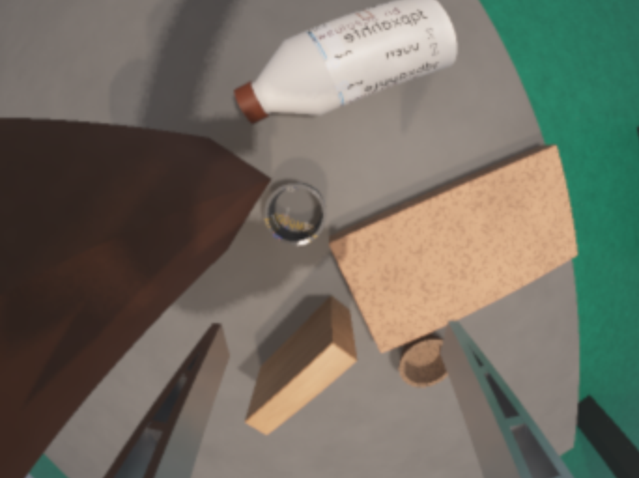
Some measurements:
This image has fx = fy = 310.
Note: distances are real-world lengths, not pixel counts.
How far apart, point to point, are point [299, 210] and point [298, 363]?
12.0 cm
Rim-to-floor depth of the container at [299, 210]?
2.8 cm
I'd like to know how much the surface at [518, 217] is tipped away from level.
0°
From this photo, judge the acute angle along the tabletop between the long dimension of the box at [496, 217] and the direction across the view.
25°
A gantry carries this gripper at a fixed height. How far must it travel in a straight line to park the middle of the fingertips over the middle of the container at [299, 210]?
3.8 cm
